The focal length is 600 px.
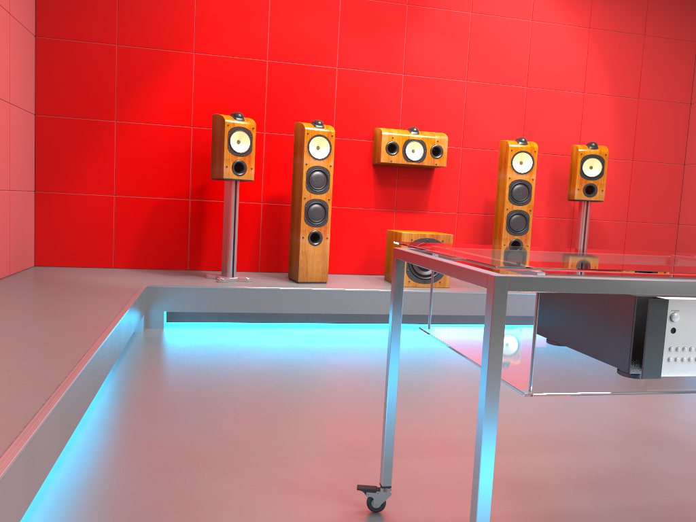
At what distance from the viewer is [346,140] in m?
4.42

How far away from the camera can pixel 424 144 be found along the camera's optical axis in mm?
4304

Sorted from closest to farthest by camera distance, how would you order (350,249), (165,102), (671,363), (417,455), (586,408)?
(671,363), (417,455), (586,408), (165,102), (350,249)

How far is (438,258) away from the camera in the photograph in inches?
47.8

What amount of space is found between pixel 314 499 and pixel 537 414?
1.13m

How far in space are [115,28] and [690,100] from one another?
451 centimetres

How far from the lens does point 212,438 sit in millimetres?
1943

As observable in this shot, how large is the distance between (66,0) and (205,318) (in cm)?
227

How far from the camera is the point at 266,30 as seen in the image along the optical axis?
4.21 metres

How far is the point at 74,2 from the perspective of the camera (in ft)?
12.9

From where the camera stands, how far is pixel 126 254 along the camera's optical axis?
4164 millimetres

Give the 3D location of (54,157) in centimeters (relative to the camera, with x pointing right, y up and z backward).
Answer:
(-195, 69, -401)

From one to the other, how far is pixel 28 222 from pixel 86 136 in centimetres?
68

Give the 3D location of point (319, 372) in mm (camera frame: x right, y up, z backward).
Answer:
(-130, -511, -2772)

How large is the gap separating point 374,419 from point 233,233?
1983 millimetres

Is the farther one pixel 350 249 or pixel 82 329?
pixel 350 249

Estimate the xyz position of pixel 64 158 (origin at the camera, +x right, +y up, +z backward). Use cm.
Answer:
(-189, 69, -402)

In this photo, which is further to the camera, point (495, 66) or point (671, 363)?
point (495, 66)

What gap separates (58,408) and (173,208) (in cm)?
284

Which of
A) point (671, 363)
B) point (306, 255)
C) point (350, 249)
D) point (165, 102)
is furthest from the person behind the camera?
point (350, 249)

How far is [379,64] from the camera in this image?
14.5ft

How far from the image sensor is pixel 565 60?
4.72 metres

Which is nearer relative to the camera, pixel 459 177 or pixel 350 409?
pixel 350 409
